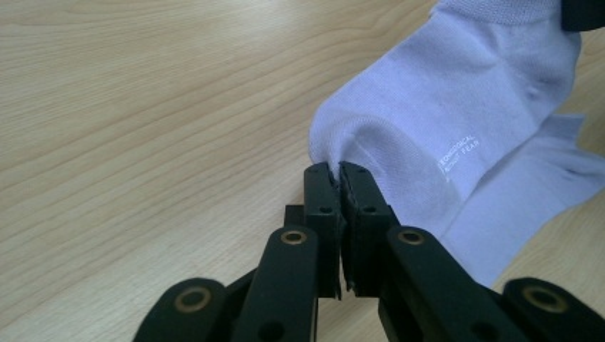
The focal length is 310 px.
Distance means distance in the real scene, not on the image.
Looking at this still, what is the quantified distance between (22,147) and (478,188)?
0.27 m

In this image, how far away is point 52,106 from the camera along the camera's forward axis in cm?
17.8

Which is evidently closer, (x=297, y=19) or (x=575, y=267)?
(x=575, y=267)

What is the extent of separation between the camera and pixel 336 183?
0.10m

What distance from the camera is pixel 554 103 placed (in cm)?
17.0

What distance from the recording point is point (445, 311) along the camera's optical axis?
5.1cm

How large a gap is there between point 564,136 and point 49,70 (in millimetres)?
346

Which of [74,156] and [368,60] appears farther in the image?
[368,60]

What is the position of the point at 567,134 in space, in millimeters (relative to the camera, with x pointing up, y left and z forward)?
(26, -189, 220)

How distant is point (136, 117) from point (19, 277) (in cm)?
9.6

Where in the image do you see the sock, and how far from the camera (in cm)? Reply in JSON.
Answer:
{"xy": [455, 121], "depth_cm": 15.4}

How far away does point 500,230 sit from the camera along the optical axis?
188 millimetres

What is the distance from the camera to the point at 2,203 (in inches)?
5.99

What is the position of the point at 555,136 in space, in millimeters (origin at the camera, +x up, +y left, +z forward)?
(25, -180, 218)

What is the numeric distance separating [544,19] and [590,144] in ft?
0.46

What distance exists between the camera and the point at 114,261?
149 millimetres

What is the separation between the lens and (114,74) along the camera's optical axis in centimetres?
19.4

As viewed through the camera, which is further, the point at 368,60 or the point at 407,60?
the point at 368,60
